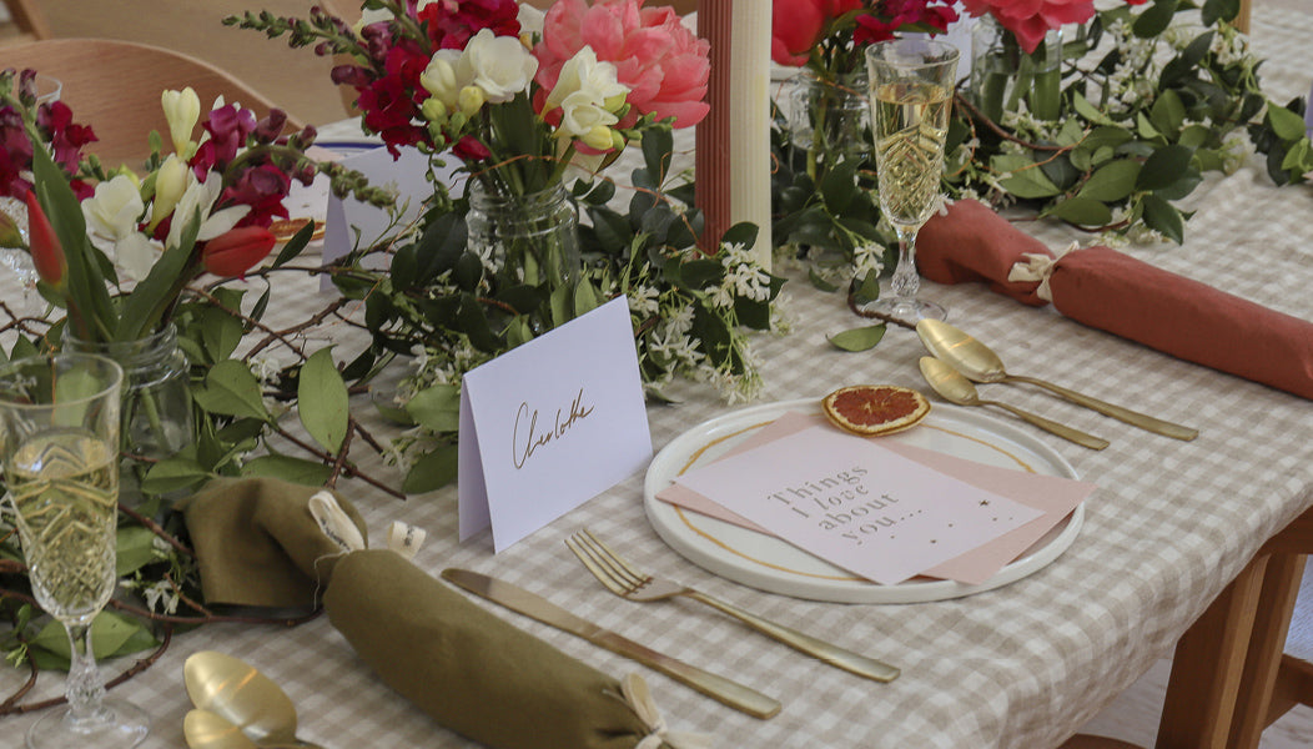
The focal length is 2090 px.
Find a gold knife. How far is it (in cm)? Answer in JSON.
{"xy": [613, 642], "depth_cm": 109.1}
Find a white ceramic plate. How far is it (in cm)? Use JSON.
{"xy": [809, 568], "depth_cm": 114.4}
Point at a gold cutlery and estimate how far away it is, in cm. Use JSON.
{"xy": [665, 589], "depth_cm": 113.0}
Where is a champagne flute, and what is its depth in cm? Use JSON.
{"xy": [910, 154], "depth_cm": 138.3}
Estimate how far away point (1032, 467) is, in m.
1.240
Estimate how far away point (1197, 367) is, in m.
1.374
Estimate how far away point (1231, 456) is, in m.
1.264
